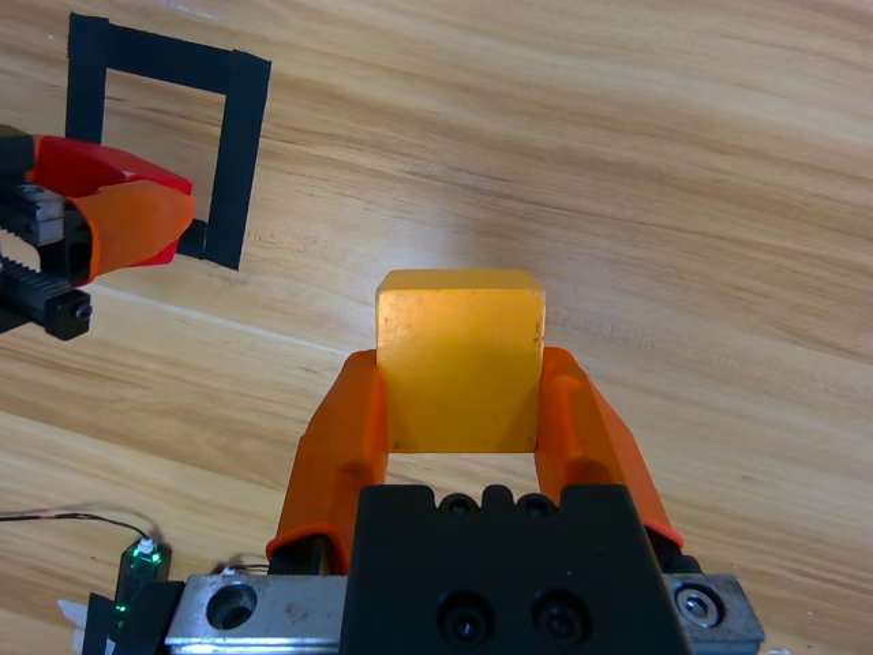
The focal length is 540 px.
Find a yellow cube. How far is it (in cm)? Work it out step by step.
Location: (459, 333)
Opposite edges: (377, 361), (540, 361)
Size in the image = 540 - 377 = 163 px
Real size ≈ 4.0 cm
Distance from the camera = focal length · real size / size in the image = 540 · 4.0 / 163 = 13.3 cm
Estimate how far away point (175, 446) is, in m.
0.306
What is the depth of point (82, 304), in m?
0.166
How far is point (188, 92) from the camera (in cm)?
25.8
